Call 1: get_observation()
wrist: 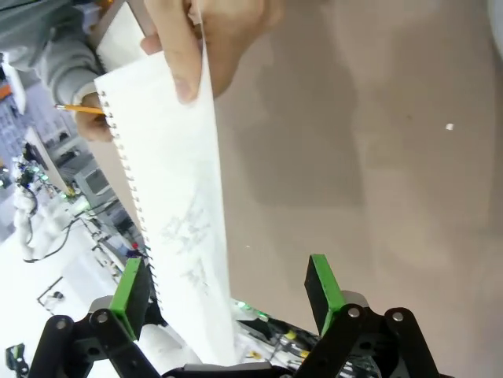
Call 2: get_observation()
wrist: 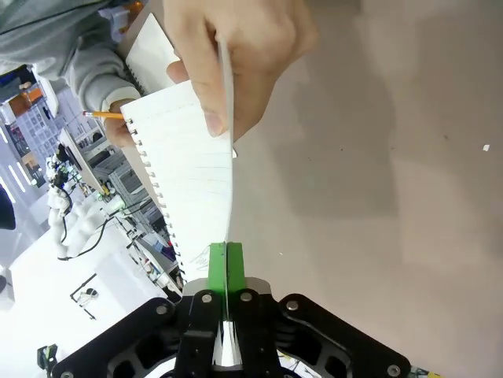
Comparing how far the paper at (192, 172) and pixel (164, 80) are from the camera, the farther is pixel (164, 80).
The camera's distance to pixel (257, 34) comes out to 10.4 cm.
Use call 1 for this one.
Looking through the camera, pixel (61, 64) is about 34.5 cm away.
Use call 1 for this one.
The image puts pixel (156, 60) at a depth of 14.5 cm.
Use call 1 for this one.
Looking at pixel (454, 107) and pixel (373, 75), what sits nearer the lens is pixel (454, 107).
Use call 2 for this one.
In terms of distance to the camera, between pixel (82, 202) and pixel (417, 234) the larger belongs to pixel (82, 202).
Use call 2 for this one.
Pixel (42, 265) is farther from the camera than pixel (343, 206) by 181.4 cm.
